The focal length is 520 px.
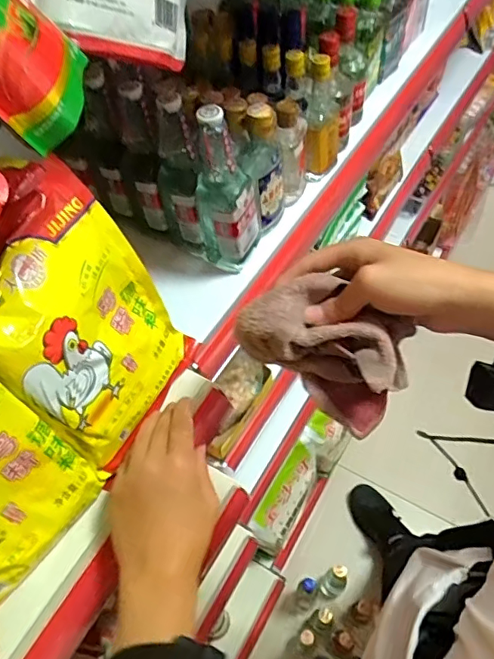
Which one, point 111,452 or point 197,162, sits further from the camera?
point 197,162

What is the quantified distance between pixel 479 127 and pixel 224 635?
2.22 m

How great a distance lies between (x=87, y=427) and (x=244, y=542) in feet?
2.28

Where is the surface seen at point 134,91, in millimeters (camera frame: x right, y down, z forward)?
(-119, -253, 547)

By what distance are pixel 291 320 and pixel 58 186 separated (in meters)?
0.22

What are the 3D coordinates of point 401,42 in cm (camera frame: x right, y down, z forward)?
(27.3, -50.7, 91.2)

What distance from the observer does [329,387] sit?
42.9cm

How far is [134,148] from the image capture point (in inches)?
22.89

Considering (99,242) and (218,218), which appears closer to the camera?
(99,242)

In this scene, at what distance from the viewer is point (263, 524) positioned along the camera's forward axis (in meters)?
1.21

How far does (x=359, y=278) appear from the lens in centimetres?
37.8

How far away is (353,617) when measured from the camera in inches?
49.27

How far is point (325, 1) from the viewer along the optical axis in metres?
0.80

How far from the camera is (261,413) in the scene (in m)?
0.85

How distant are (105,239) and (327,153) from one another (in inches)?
14.89

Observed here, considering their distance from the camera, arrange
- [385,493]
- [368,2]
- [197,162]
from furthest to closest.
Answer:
[385,493] > [368,2] > [197,162]

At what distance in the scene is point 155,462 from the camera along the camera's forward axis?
415mm

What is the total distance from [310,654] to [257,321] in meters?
1.31

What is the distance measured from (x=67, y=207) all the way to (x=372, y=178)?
2.646 feet

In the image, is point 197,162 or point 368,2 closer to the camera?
point 197,162

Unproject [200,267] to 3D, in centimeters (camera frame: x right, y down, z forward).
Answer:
(-5.8, -7.7, 64.6)

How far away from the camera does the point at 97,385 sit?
448 millimetres

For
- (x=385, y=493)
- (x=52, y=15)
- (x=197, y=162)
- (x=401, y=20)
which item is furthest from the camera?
(x=385, y=493)
